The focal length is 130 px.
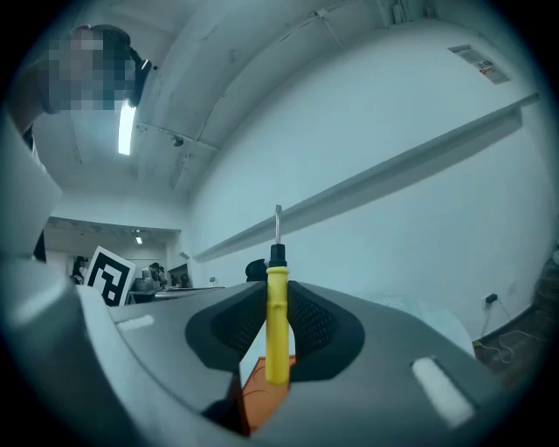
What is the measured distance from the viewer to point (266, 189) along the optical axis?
1.194m

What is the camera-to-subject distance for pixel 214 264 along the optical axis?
6.831ft

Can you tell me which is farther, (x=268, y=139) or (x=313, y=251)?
(x=268, y=139)

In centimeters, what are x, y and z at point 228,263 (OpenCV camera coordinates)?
(-74.6, 63.0, 179.0)

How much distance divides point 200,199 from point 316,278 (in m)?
2.459

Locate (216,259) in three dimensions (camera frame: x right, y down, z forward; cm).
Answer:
(-107.6, 67.5, 205.2)

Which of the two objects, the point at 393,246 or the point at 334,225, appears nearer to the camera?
the point at 393,246

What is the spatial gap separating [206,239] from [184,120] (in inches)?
72.19

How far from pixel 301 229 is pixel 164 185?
3363 millimetres

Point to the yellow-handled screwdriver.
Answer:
(277, 322)

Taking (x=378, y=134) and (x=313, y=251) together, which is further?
(x=313, y=251)

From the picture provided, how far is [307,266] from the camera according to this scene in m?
1.039

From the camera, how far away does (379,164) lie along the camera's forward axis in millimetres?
642

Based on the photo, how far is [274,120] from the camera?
122.1 cm

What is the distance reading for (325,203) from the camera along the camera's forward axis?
99.7 cm

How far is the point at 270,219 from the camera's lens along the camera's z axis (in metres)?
1.189

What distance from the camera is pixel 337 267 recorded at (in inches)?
34.76

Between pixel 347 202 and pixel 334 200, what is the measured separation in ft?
0.310
